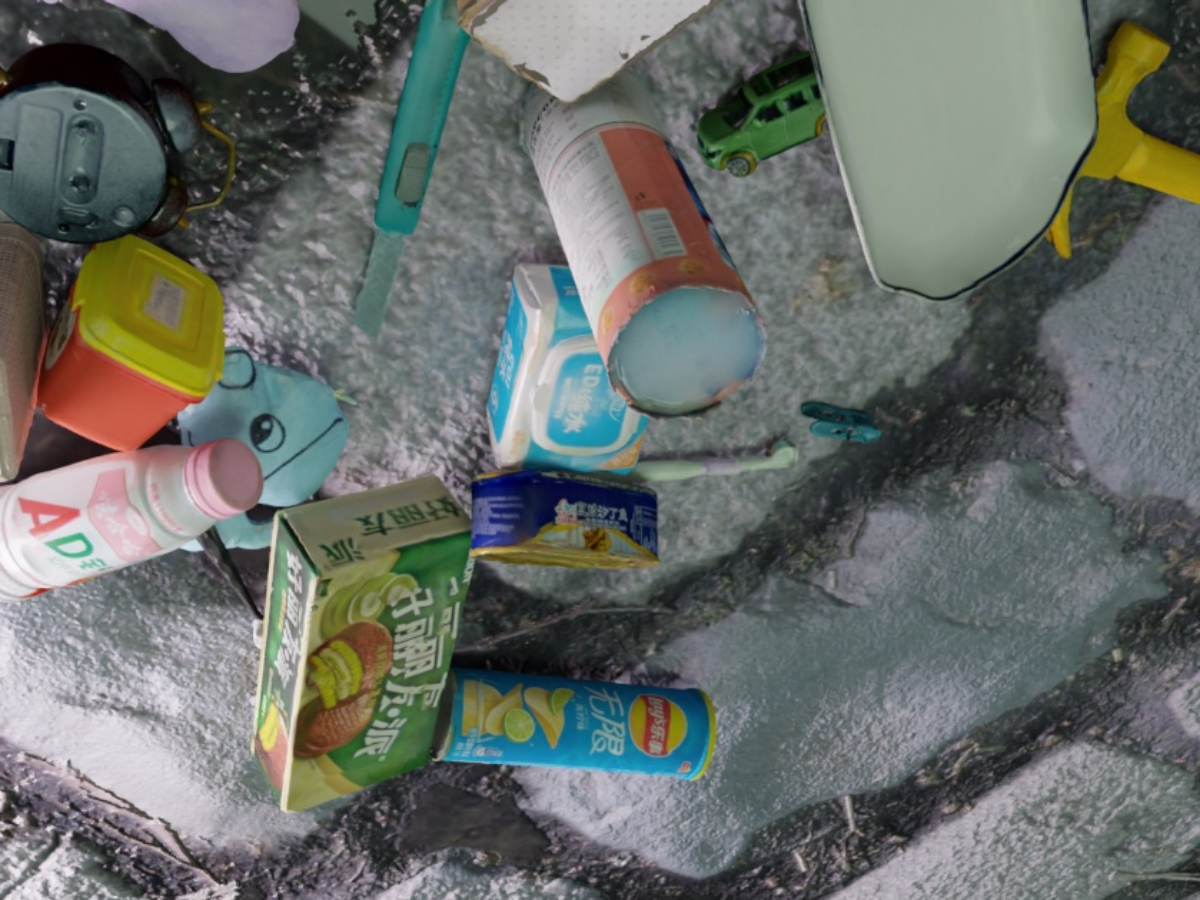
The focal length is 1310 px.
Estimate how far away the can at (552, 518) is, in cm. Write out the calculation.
Edges: (470, 517), (657, 526)
Physical size across the line of sight ≈ 11.7 cm
Size in the image = √((657 − 470)² + (526 − 517)²) = 187 px
Depth = focal length × physical size / size in the image = 1310 × 11.7 / 187 = 82.0 cm
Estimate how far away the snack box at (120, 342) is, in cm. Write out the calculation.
Edges: (179, 257), (99, 444)
Physical size across the line of sight ≈ 10.6 cm
Size in the image = √((179 − 99)² + (444 − 257)²) = 203 px
Depth = focal length × physical size / size in the image = 1310 × 10.6 / 203 = 68.4 cm
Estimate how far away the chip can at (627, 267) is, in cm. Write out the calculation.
Edges: (586, 95), (707, 409)
Physical size across the line of sight ≈ 15.7 cm
Size in the image = √((707 − 586)² + (409 − 95)²) = 337 px
Depth = focal length × physical size / size in the image = 1310 × 15.7 / 337 = 61.0 cm
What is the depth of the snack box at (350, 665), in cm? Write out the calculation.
Edges: (378, 488), (346, 795)
Physical size across the line of sight ≈ 20.4 cm
Size in the image = √((378 − 346)² + (795 − 488)²) = 309 px
Depth = focal length × physical size / size in the image = 1310 × 20.4 / 309 = 86.5 cm
